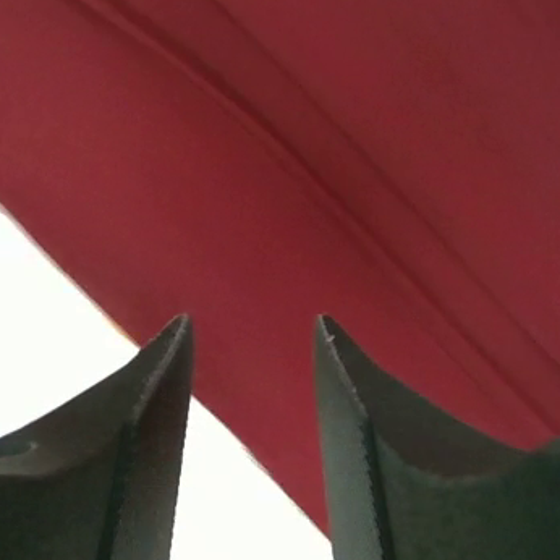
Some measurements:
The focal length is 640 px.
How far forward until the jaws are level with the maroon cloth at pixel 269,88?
I'd say 13.6 cm.
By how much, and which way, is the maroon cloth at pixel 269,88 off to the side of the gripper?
About 0.5 cm to the right, I think.
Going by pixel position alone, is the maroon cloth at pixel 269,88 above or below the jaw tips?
In the 2D image, the maroon cloth at pixel 269,88 is above the jaw tips.
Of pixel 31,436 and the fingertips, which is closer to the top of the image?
The fingertips are closer to the top edge than pixel 31,436.
